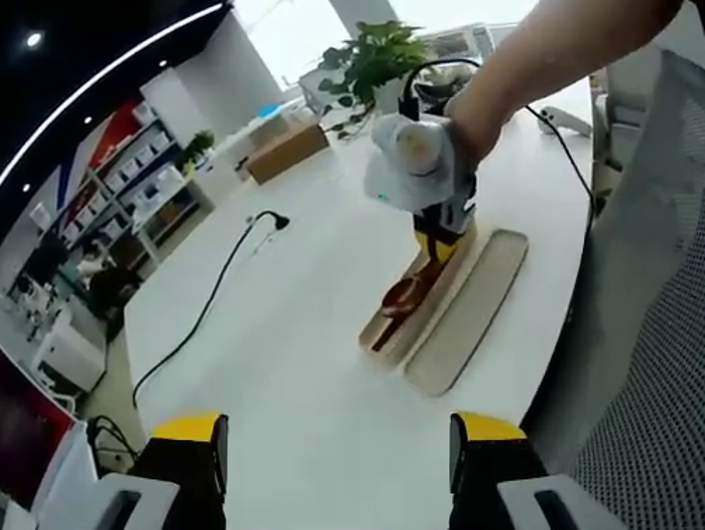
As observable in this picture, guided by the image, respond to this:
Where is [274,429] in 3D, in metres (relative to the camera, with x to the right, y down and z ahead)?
(-0.097, 0.202, 0.317)

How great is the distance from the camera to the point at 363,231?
1.736 feet

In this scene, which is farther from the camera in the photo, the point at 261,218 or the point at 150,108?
the point at 150,108

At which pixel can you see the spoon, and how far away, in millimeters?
[402, 294], 339 millimeters

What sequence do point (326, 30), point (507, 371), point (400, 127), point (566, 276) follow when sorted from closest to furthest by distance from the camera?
point (400, 127), point (507, 371), point (566, 276), point (326, 30)

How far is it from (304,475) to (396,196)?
29.7 cm

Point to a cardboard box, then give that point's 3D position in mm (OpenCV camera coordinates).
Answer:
(282, 151), at (-243, -401, 970)

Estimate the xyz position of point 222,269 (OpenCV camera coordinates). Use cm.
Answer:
(-32.1, 0.8, 68.6)

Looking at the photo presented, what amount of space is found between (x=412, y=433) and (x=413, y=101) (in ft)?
0.970

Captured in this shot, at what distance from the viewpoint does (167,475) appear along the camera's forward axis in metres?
0.055

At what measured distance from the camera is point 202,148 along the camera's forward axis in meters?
2.852

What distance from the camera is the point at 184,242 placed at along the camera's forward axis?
1026 mm

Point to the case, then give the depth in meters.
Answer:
[381,338], 0.344 meters

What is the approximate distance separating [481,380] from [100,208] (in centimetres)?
575.0

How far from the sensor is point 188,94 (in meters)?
4.006

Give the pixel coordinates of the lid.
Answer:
(469,308)

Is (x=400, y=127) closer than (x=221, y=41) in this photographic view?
Yes

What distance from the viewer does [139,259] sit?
4.050 meters

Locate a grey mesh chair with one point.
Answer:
(669, 362)

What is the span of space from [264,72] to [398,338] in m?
4.570

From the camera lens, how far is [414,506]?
197 millimetres

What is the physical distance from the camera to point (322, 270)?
1.636 ft

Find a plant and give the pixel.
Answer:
(367, 59)
